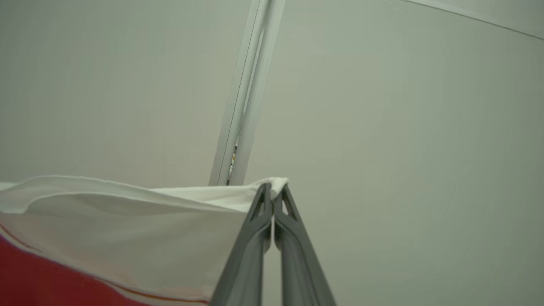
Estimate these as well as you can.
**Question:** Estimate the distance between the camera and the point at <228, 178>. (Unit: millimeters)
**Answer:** 480 millimeters.

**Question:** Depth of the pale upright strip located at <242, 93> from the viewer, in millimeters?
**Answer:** The pale upright strip located at <242, 93> sits about 501 millimeters away.

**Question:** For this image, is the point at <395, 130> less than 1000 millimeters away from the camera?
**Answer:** yes

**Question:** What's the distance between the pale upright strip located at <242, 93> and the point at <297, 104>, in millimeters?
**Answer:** Somewhere around 129 millimeters.

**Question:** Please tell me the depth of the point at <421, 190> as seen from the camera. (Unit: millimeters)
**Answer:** Depth: 475 millimeters.

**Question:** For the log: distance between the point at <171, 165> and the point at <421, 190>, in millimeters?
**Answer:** Approximately 578 millimeters.

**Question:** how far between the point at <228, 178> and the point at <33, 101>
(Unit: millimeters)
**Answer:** That's roughly 506 millimeters.

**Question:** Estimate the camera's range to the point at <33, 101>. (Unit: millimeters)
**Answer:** Its depth is about 483 millimeters.

